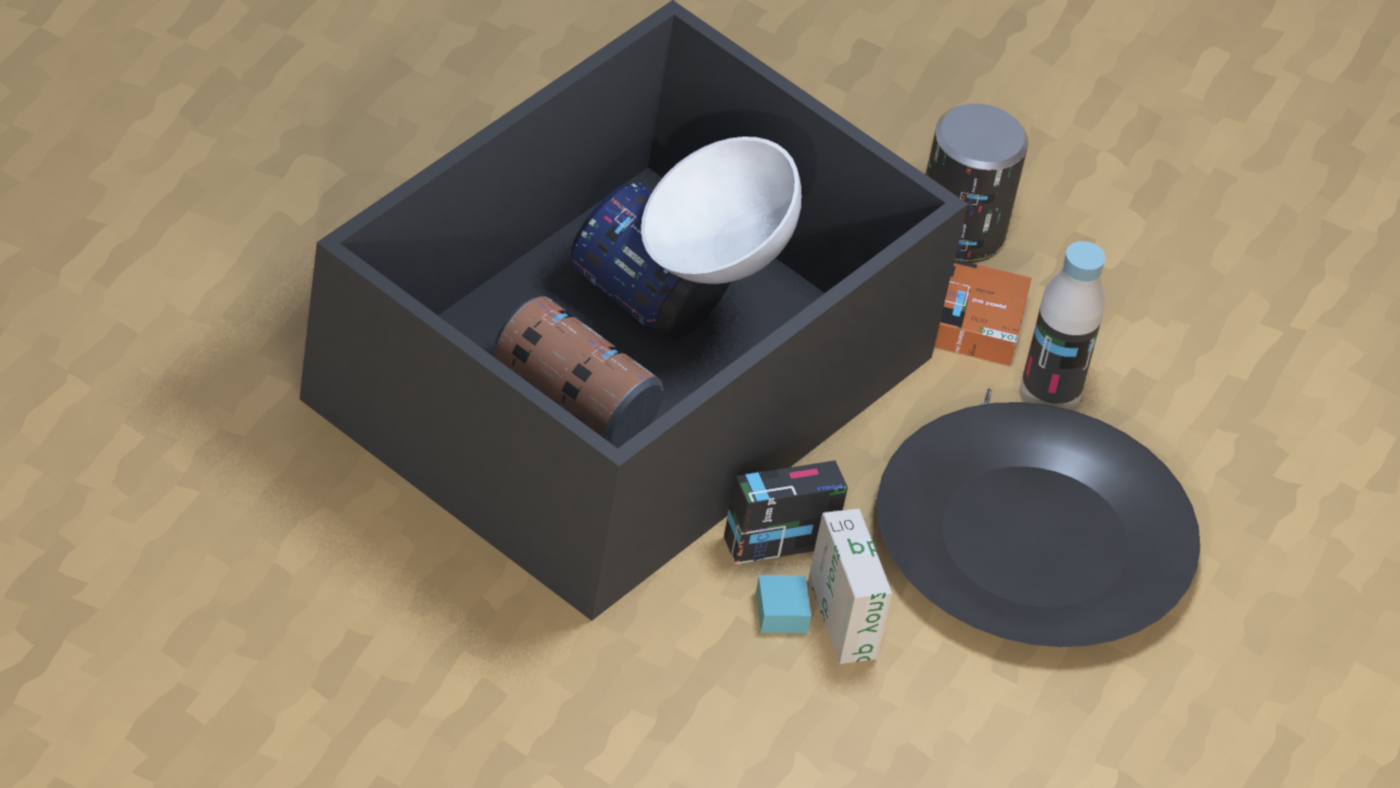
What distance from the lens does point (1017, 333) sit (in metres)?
4.134

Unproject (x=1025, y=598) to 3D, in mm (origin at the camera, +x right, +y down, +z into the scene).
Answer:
(244, 153, 3977)

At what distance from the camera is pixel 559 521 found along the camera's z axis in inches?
152.51

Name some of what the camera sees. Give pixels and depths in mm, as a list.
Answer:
- plate (1038, 524): 4030 mm

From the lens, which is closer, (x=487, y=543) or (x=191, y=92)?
(x=487, y=543)

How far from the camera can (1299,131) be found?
4.377 m

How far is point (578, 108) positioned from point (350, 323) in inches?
11.20

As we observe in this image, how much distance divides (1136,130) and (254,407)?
0.806 metres

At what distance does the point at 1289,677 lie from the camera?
155.99 inches

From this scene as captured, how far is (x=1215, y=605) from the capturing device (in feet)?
13.131

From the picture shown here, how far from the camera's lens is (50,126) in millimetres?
4192

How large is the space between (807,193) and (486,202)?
0.256m

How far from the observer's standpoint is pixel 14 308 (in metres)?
4.051

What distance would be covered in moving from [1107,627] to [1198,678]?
0.078 m

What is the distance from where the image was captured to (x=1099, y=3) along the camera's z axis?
4.454 metres

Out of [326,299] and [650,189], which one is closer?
[326,299]

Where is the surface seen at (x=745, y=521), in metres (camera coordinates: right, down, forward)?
(0.034, 0.094, 3.932)
